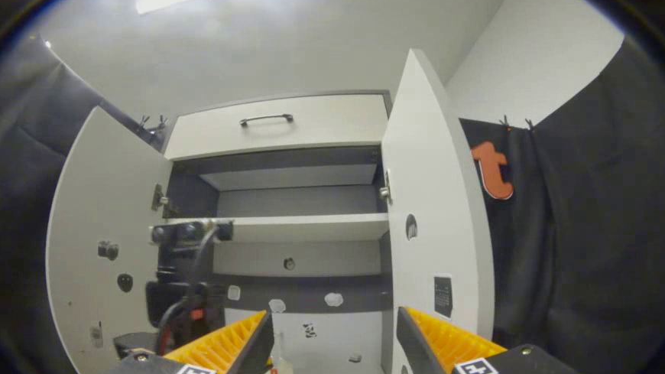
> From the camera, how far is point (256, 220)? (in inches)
17.0 in
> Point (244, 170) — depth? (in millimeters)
558 mm
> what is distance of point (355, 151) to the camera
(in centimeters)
48.5 cm
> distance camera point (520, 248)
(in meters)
0.689 m
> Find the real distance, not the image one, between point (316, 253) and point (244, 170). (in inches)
12.6 in
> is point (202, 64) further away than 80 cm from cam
yes
